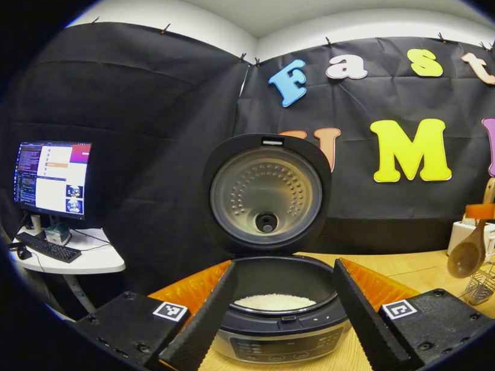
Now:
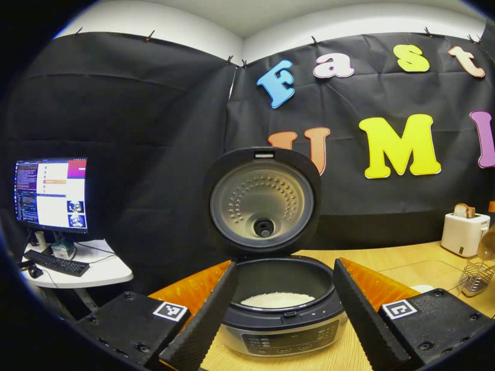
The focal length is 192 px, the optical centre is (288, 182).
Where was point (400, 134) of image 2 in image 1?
[411, 138]
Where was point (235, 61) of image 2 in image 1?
[248, 59]
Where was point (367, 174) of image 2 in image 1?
[376, 177]
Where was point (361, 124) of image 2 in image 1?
[372, 127]
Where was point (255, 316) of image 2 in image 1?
[250, 319]
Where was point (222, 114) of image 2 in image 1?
[232, 111]
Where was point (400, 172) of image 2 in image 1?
[410, 177]
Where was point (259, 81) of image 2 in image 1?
[271, 79]
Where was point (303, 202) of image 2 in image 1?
[310, 196]
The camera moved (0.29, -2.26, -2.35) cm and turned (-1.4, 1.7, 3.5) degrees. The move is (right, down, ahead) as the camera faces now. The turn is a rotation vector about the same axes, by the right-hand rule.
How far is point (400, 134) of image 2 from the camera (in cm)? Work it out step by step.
Match in image 1: (411, 138)
Lens distortion: too large to triangulate
Depth by eye ≈ 65.6 cm
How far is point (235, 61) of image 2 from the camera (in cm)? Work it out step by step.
Match in image 1: (248, 59)
Lens distortion: too large to triangulate
Depth by eye ≈ 111.0 cm
